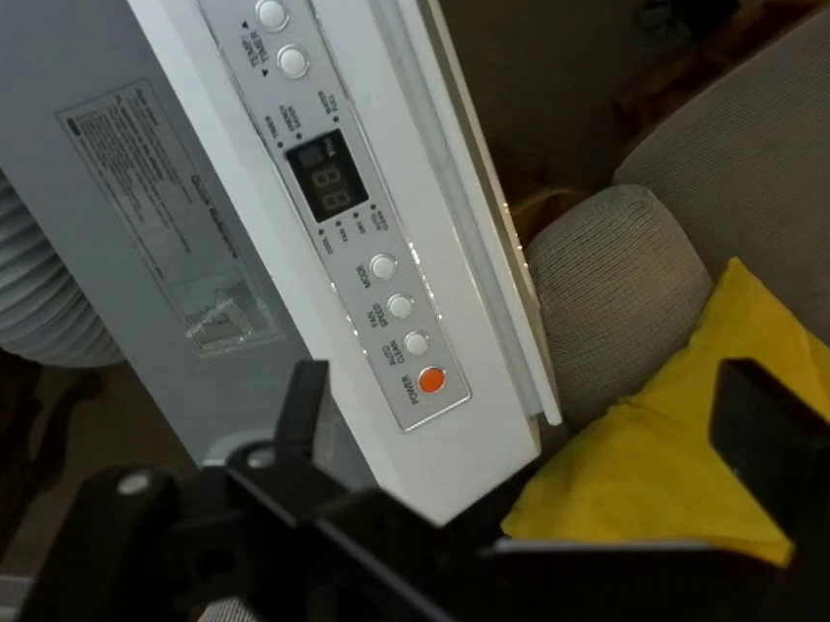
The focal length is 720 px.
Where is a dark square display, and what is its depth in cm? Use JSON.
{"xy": [327, 174], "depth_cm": 35.7}
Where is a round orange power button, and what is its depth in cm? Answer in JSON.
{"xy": [430, 379], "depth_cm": 41.1}
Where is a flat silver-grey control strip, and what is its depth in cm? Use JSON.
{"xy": [358, 239], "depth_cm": 37.3}
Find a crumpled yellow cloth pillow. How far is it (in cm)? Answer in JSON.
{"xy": [641, 473], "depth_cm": 76.5}
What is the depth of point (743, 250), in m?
0.87
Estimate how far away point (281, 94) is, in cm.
33.7
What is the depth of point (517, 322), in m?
0.43
